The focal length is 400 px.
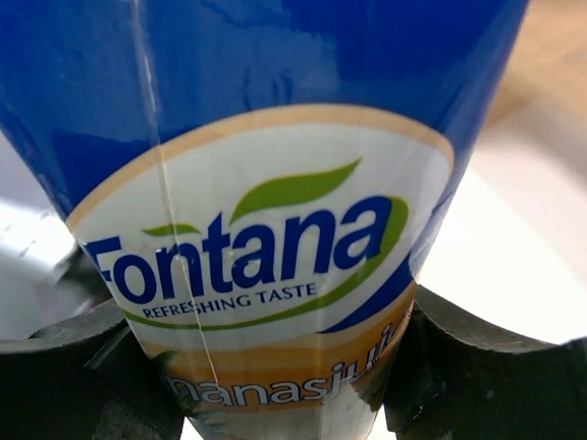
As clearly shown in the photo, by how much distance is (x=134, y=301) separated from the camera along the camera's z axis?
0.232ft

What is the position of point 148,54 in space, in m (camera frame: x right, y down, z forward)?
(-0.017, -0.019, 0.045)

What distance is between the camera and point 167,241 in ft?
0.200

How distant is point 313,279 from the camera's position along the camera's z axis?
0.064m

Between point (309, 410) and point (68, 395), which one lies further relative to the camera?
point (309, 410)

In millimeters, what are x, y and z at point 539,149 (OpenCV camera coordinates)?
(319, -92, 507)

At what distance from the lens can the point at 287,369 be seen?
0.251ft

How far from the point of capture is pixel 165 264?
0.064 m

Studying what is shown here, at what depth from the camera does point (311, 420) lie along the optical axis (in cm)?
9.1

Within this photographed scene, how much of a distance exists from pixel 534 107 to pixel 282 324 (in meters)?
0.601

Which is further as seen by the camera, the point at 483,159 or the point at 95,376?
the point at 483,159

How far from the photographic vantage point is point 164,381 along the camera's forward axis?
9.1 cm

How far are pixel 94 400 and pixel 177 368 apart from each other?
1.6 centimetres

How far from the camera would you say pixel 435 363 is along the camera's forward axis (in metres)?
0.071

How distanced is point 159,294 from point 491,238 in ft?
1.580

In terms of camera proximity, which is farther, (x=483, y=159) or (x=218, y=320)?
(x=483, y=159)

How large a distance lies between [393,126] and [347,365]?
0.160ft

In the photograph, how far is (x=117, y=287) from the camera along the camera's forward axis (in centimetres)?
6.9

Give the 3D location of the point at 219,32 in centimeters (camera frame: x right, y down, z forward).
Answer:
(-0.8, -2.1, 4.4)

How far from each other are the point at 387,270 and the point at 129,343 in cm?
5.4

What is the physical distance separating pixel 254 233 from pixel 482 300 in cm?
45.2

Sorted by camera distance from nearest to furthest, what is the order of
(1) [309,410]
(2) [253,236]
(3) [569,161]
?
(2) [253,236] < (1) [309,410] < (3) [569,161]

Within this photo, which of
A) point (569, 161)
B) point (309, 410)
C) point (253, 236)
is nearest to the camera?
point (253, 236)
